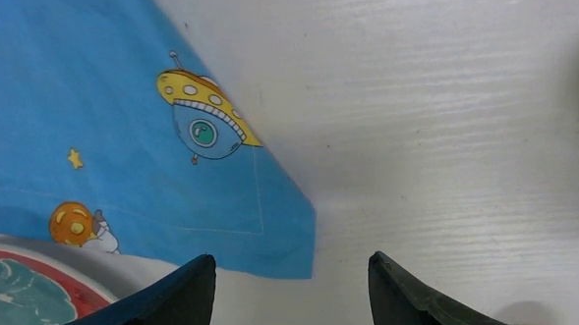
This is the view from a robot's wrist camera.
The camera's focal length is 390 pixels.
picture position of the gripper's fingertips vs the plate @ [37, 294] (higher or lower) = higher
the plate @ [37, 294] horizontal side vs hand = left
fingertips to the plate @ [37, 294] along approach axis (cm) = 3.2
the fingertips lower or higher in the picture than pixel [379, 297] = higher
